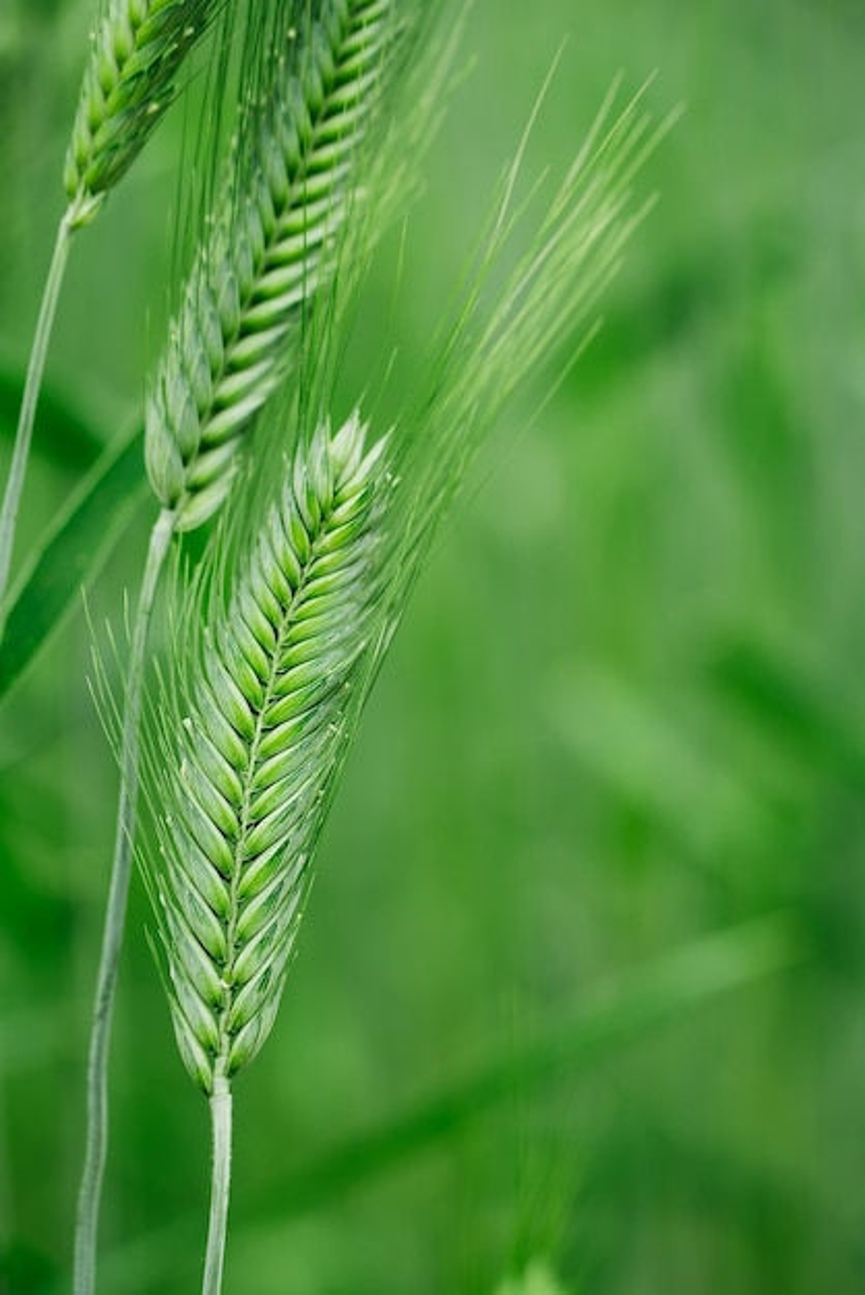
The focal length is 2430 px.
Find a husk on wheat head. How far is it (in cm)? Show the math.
Pixel: (261, 747)
Edge pixels: (193, 1076), (354, 418)
Span in pixels = √((354 − 193)² + (1076 − 418)²) = 677 px
True span ≈ 9.0 cm
Depth = focal length × true span ÷ span in pixels = 2430 × 9.0 ÷ 677 = 32.3 cm
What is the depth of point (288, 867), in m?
0.324
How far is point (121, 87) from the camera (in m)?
0.337
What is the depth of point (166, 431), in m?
0.338
